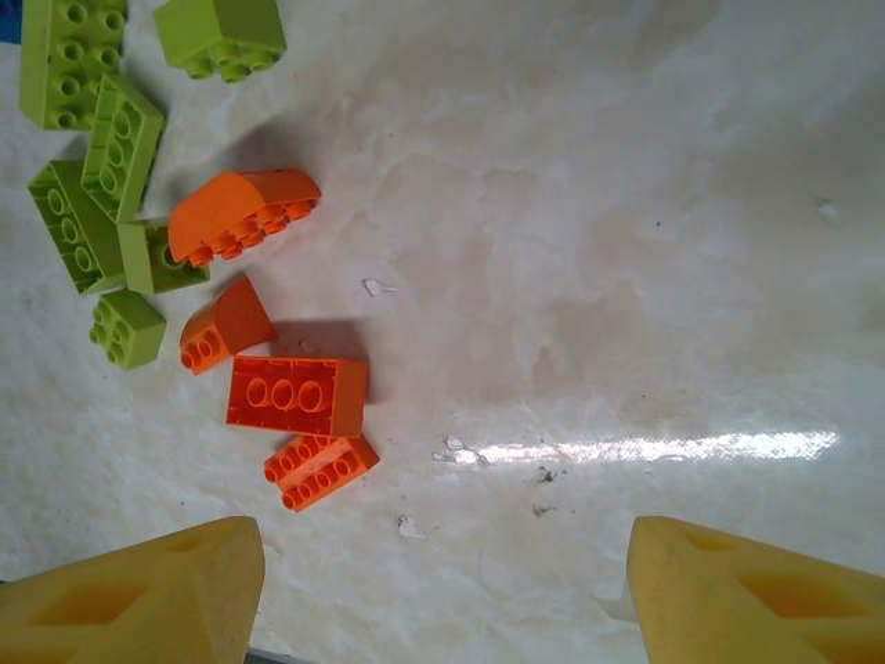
1. Quick one, camera's view: which side of the orange hollow-bottomed brick at (238,208) is farther from the gripper, left or right?
Left.
2. If the arm carries something sideways from the orange hollow-bottomed brick at (238,208) to the green brick at (80,228), which direction does it move across the picture, right or left?
Left.
3. Where would you grab the green brick at (80,228), its left or right side, to pull it out toward the nearest side edge of the image?
Left.
